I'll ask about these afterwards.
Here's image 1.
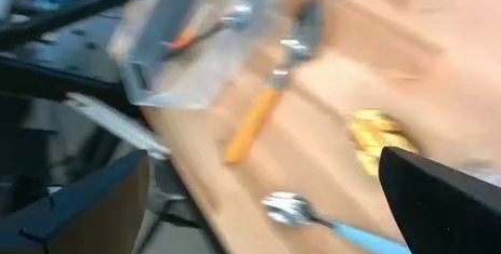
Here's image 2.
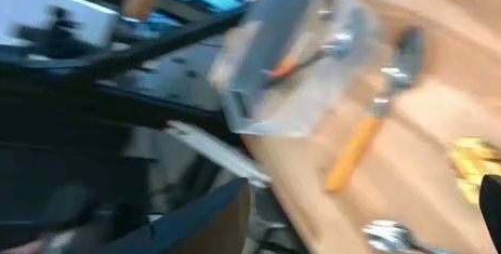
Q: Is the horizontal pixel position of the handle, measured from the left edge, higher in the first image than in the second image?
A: no
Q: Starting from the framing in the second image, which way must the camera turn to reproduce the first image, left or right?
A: right
